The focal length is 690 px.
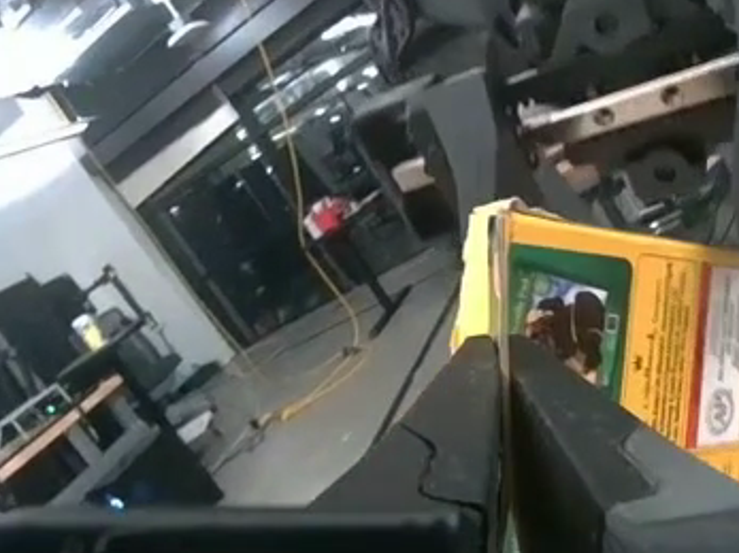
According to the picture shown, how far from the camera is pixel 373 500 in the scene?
60 mm

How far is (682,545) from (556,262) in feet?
0.252

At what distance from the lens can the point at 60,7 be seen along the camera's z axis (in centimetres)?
388.5

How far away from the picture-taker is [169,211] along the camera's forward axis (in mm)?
5187

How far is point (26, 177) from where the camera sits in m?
4.831

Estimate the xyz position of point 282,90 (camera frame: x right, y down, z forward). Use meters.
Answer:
(-0.566, -1.236, 4.588)

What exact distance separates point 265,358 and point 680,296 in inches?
213.14

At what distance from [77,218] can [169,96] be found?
1064 mm

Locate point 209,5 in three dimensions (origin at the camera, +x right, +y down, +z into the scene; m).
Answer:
(-1.016, -1.748, 4.460)

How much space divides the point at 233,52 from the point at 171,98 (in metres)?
0.577

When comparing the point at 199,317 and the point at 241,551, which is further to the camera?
the point at 199,317

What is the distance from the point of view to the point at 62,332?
4.068 m

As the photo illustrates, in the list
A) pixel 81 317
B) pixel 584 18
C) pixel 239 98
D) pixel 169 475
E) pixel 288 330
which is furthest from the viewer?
pixel 288 330

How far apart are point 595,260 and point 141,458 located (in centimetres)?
373.0

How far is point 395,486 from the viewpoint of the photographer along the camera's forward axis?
62mm

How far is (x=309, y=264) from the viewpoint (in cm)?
505.6

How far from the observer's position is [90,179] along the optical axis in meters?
5.181

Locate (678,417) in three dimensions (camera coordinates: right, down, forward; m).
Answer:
(0.060, 0.027, 0.129)

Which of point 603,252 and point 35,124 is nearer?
point 603,252

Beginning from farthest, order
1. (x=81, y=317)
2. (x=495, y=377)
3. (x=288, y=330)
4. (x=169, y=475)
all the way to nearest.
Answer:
(x=288, y=330) → (x=81, y=317) → (x=169, y=475) → (x=495, y=377)

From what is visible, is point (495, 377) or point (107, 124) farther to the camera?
point (107, 124)

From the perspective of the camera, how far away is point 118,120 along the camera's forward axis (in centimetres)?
496.0

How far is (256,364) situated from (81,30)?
8.541 feet
